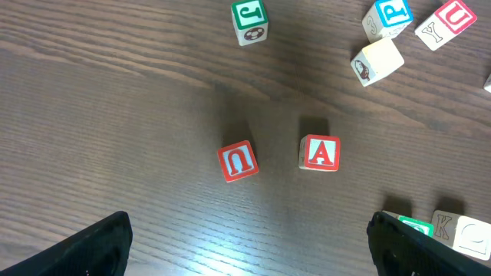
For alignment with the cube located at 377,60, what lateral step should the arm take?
12.1 cm to the right.
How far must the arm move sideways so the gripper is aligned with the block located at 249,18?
0.3 cm to the right.
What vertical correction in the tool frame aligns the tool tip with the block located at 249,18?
7.1 cm up.
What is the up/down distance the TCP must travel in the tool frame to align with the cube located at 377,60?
3.6 cm up.
